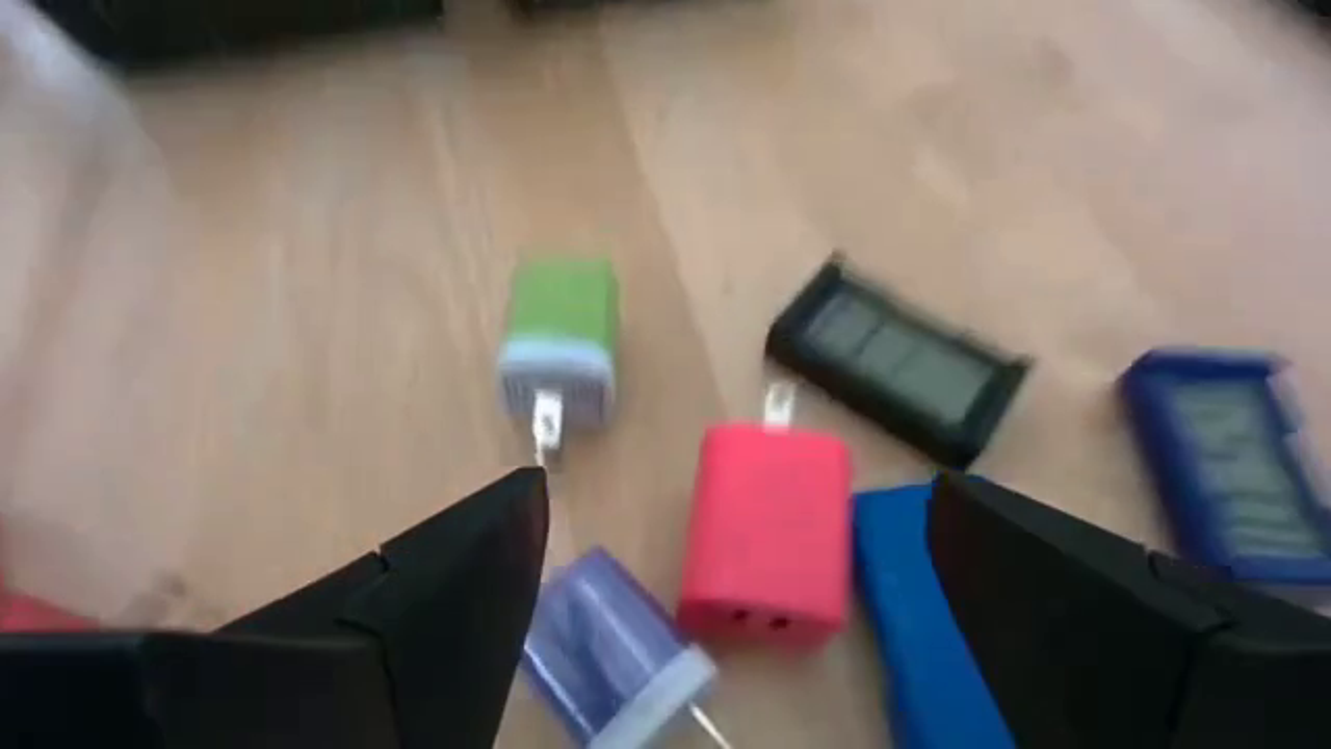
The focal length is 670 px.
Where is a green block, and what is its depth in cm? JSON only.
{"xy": [566, 290], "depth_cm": 16.2}
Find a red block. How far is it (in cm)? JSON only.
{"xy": [764, 593], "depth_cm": 12.0}
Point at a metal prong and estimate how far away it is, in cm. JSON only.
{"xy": [547, 408], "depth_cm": 15.7}
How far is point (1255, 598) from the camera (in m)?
0.063
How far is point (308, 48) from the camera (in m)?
0.261
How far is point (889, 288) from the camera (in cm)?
20.0
